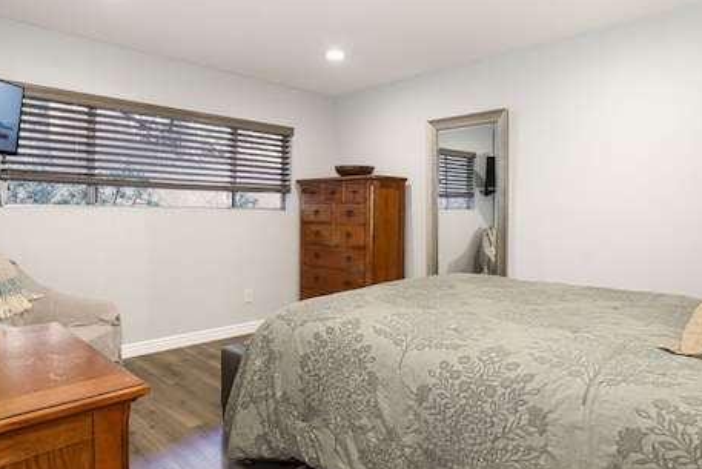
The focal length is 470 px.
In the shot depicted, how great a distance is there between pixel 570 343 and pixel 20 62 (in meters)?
3.73

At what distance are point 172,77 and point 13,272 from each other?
1943 mm

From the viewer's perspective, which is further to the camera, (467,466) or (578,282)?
(578,282)

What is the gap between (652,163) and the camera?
2894mm

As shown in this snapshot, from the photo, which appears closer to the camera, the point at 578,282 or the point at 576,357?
the point at 576,357

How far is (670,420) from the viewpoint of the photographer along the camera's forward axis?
1.05 meters

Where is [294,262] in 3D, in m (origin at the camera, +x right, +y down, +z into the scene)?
(-0.57, 0.28, 4.86)

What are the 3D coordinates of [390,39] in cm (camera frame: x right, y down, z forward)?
(29, -142, 336)

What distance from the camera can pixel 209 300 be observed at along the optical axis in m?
4.25

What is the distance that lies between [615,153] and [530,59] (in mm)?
970

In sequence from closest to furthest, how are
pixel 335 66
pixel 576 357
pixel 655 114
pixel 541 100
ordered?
pixel 576 357 < pixel 655 114 < pixel 541 100 < pixel 335 66

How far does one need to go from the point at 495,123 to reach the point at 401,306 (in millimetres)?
2266

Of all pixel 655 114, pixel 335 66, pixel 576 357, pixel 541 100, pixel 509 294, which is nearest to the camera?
pixel 576 357

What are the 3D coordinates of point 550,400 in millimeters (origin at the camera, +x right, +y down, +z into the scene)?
(539, 445, 1244)

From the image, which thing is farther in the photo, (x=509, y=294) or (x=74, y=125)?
(x=74, y=125)

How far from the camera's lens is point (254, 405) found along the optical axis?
205 cm

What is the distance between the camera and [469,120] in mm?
3818

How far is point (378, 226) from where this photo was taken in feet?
13.5

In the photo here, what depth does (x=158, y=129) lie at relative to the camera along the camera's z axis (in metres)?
3.94

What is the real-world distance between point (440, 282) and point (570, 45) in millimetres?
1992

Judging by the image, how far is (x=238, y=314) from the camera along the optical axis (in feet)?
14.6

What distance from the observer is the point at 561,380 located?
49.4 inches

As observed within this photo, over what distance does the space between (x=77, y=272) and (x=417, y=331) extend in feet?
9.51
